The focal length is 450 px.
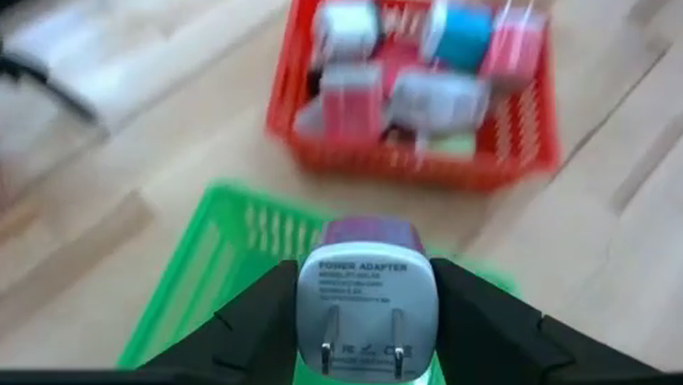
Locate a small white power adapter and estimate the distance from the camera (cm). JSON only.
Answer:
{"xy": [366, 316], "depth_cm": 8.9}

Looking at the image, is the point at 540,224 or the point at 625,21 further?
the point at 625,21

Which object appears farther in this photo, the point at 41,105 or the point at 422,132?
the point at 41,105

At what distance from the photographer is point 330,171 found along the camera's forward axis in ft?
0.905

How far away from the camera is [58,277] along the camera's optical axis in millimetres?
240

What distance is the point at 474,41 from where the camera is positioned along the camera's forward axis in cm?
25.5

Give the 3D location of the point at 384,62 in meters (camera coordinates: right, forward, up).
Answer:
(0.025, 0.264, 0.076)

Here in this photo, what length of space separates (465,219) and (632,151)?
0.433 ft

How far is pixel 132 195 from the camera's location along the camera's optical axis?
0.263 m

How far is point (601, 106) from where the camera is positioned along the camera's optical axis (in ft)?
1.043

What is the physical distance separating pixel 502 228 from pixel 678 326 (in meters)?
0.109

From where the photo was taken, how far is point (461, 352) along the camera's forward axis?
0.279 ft

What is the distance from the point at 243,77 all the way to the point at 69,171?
0.125 metres

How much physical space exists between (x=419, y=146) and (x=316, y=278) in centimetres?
18.1

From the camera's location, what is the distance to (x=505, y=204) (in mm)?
279

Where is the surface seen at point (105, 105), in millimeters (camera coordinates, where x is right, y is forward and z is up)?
(-156, 287, 57)

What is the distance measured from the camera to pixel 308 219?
8.21 inches

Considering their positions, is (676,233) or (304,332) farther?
(676,233)
